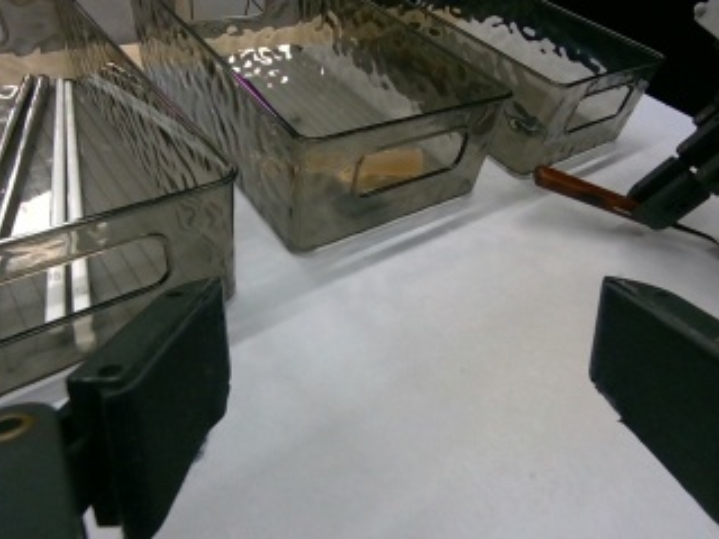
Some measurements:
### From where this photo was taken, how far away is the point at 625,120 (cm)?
Approximately 42.7 centimeters

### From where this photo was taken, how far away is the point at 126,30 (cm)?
Approximately 42.4 centimeters

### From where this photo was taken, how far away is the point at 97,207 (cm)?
Approximately 28.1 centimeters

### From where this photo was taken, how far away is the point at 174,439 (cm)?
Approximately 7.5 centimeters

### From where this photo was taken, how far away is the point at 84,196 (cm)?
Approximately 28.6 centimeters

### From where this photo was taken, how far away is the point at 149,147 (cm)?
Approximately 28.3 centimeters

